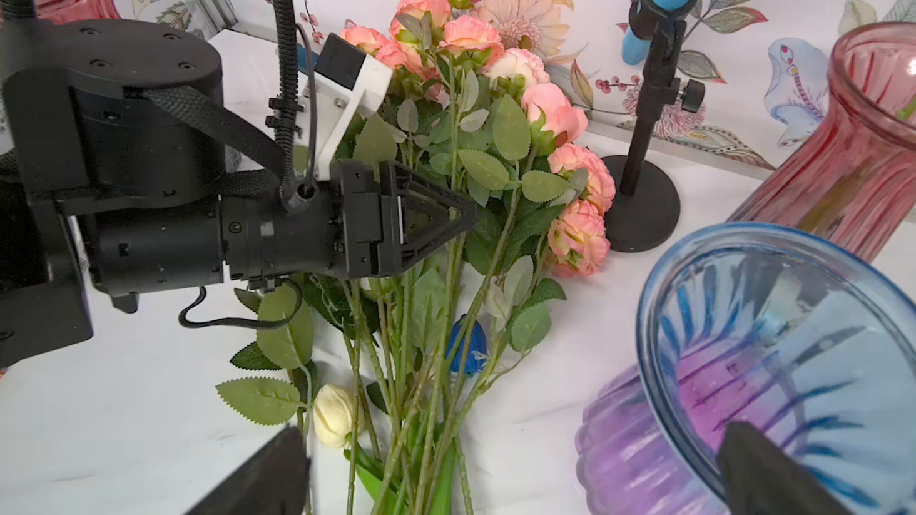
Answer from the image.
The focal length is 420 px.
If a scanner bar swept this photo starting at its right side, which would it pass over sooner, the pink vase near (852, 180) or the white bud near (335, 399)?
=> the pink vase
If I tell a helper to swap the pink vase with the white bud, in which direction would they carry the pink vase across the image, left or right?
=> left
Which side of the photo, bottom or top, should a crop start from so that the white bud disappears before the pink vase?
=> bottom
